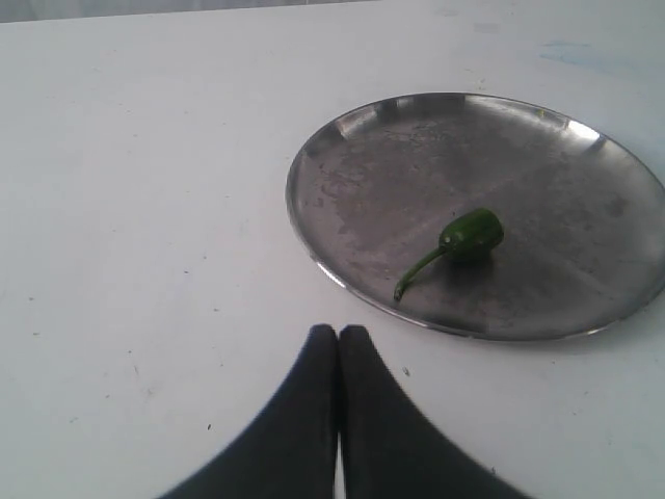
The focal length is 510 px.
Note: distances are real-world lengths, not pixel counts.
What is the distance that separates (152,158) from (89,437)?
233 mm

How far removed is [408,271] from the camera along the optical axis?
0.999 feet

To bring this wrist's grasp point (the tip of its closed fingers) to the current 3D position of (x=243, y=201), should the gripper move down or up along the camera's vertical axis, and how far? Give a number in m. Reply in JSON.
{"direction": "up", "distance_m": 0.050}

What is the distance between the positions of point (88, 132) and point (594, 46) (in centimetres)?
51.4

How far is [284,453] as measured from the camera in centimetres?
6.9

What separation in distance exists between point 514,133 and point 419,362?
237 millimetres

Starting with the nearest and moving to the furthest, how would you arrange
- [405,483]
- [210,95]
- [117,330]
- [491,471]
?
[405,483] < [491,471] < [117,330] < [210,95]

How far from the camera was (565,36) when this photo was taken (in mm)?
573

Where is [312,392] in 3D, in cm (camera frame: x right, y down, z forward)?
(-0.3, 2.8, 8.6)

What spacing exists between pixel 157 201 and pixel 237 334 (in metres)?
0.140

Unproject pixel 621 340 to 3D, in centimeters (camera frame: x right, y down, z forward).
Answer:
(15.5, 6.1, 27.5)

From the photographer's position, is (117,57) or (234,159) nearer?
(234,159)

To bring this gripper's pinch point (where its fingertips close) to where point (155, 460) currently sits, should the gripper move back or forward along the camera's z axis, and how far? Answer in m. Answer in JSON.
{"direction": "forward", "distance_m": 0.110}

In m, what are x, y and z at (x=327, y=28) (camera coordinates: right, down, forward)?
(-0.003, -0.241, 0.626)

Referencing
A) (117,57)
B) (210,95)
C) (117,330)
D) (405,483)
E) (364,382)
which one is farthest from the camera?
(117,57)

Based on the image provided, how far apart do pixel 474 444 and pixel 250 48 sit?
491mm

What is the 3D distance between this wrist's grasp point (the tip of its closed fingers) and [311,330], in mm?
163

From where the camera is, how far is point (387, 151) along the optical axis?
403mm

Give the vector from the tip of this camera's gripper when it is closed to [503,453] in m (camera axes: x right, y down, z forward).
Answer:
(0.075, 0.069, 0.109)

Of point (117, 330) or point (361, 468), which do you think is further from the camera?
point (117, 330)

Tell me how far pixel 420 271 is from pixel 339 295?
0.170ft

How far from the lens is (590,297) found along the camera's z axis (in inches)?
11.53

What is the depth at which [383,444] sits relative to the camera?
0.071 m

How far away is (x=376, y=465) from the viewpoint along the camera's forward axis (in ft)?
0.216

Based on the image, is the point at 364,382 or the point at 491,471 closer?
the point at 364,382

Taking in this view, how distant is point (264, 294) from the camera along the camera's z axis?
0.987ft

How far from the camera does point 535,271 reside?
12.07 inches
